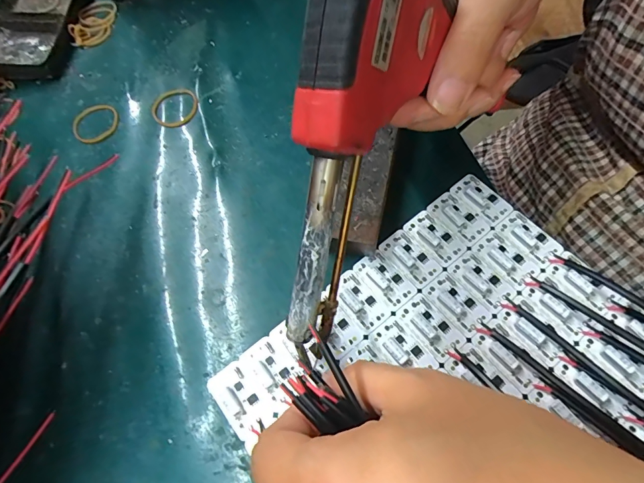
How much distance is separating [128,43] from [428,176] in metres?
0.274

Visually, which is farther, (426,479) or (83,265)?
(83,265)

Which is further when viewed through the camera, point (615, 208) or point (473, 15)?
point (615, 208)

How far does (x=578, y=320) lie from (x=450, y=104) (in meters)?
0.129

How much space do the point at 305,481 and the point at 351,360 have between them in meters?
0.090

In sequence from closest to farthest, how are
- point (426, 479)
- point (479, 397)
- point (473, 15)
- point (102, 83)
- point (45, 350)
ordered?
point (426, 479) < point (479, 397) < point (473, 15) < point (45, 350) < point (102, 83)

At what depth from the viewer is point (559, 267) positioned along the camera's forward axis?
0.208m

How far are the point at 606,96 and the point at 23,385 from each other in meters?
0.356

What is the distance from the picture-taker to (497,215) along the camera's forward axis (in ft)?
0.741

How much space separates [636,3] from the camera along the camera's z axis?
6.95 inches

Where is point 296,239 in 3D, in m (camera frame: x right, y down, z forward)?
(-0.016, -0.001, 0.229)

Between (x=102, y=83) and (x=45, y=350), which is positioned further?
(x=102, y=83)

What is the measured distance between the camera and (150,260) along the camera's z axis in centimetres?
23.0

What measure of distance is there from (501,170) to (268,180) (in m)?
0.214

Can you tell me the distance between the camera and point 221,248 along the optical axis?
0.231 metres

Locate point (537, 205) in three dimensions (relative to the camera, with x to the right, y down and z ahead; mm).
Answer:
(153, -25, 270)

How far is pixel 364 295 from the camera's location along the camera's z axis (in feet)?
0.690

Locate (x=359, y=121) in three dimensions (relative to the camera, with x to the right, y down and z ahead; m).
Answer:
(0.014, -0.045, 0.142)

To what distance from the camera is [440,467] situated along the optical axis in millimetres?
100

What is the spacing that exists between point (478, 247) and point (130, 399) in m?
0.206

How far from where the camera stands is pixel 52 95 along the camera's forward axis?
0.983ft

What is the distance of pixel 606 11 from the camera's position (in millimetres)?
193

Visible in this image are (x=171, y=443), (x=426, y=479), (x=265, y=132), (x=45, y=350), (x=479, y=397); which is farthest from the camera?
(x=265, y=132)
